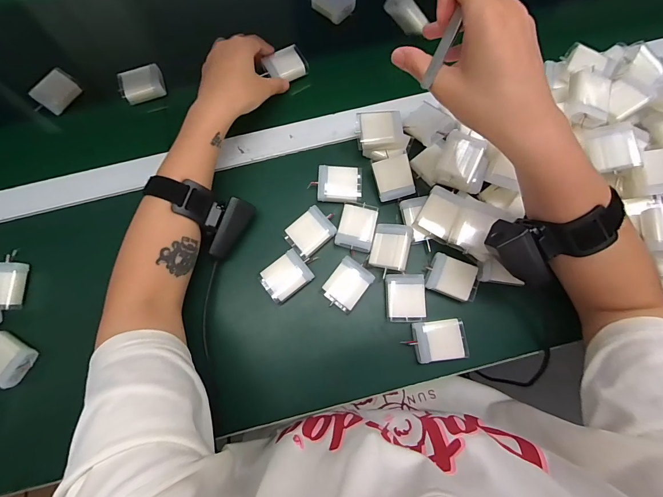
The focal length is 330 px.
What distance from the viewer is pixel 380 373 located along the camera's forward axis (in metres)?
0.36

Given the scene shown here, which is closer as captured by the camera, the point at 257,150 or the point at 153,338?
the point at 153,338

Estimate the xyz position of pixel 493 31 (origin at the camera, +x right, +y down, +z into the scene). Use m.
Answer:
(0.106, -0.142, 0.214)

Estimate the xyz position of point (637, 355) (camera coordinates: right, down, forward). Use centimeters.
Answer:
(23.6, 8.3, 25.3)

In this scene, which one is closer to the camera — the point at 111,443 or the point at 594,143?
the point at 111,443

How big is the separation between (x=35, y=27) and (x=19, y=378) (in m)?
1.72

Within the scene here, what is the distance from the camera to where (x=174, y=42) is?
53.74 inches

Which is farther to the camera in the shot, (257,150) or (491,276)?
(257,150)

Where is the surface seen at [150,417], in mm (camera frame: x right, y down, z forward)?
(-118, 110, 214)

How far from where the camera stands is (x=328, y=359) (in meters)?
0.37

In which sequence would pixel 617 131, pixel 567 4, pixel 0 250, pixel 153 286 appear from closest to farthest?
pixel 153 286, pixel 617 131, pixel 0 250, pixel 567 4

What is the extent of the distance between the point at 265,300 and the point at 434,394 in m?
0.24

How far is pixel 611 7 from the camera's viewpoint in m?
1.37

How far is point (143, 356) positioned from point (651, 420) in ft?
1.16

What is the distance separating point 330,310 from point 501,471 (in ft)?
0.68

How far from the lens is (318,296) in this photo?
1.234 ft

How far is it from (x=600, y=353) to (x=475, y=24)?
27.5 cm

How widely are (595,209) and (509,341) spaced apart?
166 mm

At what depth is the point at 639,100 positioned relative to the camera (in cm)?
35.6

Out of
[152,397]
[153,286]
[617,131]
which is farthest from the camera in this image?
[617,131]

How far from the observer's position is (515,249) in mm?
290

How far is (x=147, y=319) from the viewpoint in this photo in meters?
0.29

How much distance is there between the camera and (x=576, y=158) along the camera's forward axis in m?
0.25
